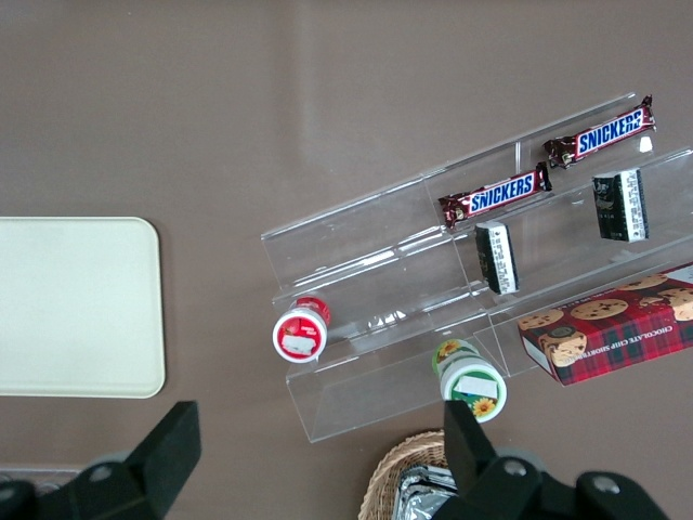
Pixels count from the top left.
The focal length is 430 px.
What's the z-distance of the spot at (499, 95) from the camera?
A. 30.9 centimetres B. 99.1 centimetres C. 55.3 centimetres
C
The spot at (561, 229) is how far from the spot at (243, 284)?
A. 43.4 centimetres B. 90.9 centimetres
A
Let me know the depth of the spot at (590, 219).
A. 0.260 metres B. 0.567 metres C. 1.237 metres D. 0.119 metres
B
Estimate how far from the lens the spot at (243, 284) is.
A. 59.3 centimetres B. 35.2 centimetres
A
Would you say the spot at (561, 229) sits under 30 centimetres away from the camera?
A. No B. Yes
A
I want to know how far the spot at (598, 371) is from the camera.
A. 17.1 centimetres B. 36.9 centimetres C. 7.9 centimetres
B
